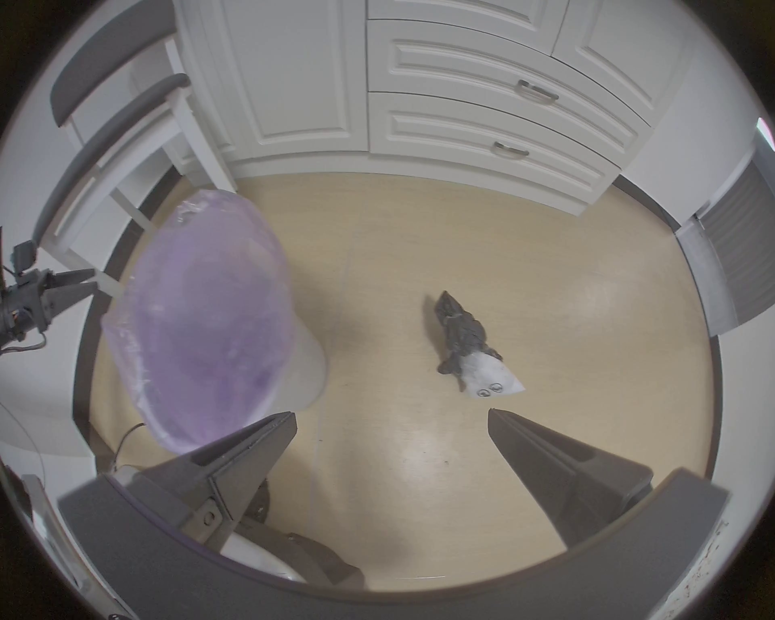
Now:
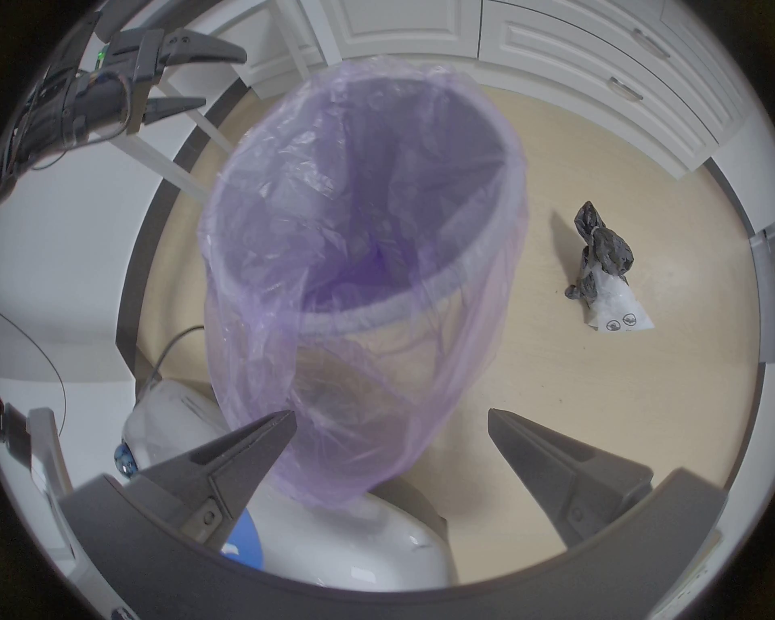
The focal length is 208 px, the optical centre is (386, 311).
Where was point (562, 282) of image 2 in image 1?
[434, 361]
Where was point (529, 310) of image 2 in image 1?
[403, 391]
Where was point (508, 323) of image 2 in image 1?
[384, 404]
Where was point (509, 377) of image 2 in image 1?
[391, 449]
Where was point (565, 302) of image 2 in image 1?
[439, 378]
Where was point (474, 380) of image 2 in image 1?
[360, 455]
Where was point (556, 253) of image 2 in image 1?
[428, 335]
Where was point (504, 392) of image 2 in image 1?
[389, 462]
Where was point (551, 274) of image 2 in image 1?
[422, 356]
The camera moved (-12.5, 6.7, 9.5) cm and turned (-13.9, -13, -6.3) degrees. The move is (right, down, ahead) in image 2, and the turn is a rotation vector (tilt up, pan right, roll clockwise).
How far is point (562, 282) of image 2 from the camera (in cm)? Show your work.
Match in image 1: (434, 361)
Lens distortion: too large to triangulate
Estimated depth ~ 29.5 cm
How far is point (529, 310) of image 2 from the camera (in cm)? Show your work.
Match in image 1: (403, 391)
Lens distortion: too large to triangulate
Estimated depth ~ 30.1 cm
